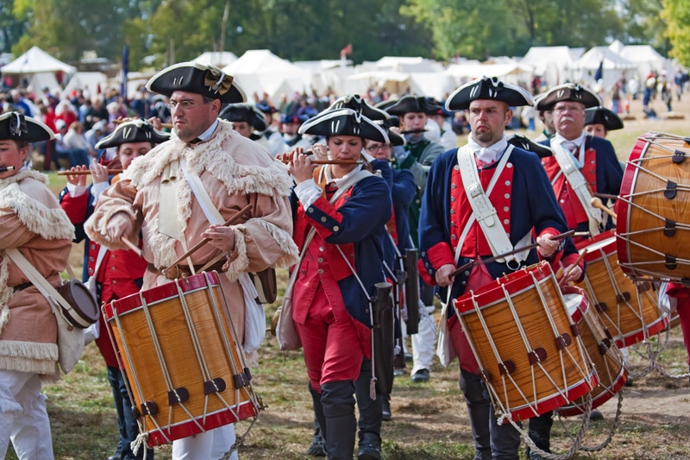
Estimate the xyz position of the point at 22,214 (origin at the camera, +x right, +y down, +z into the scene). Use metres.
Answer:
(-1.68, -0.08, 5.31)

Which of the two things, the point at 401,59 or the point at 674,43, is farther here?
the point at 401,59

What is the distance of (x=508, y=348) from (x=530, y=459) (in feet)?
4.90

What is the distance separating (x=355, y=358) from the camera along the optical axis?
226 inches

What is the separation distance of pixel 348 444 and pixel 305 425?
6.18 feet

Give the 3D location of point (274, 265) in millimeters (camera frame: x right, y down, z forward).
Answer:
(-349, 175, 5059)

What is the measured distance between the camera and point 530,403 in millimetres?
5105

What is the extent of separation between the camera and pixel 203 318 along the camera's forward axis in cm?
466

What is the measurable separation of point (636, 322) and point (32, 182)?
3981 mm

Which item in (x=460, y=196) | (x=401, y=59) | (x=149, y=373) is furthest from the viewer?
(x=401, y=59)

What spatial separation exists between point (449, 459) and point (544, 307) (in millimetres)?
1756

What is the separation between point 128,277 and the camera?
6297 millimetres

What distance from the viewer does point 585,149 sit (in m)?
7.68

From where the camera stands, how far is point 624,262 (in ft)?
18.1

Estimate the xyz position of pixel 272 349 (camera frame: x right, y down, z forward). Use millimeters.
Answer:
(-723, 1190, 10125)

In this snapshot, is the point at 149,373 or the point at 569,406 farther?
the point at 569,406

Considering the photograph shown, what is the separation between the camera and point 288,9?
79.4 meters

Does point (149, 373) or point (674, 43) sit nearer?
point (149, 373)

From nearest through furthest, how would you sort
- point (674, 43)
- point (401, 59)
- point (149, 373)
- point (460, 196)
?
point (149, 373) < point (460, 196) < point (674, 43) < point (401, 59)

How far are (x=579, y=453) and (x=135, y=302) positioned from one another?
325 cm

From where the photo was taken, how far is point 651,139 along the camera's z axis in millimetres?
5484

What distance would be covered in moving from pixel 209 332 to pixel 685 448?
3.39m

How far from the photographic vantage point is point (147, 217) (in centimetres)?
515
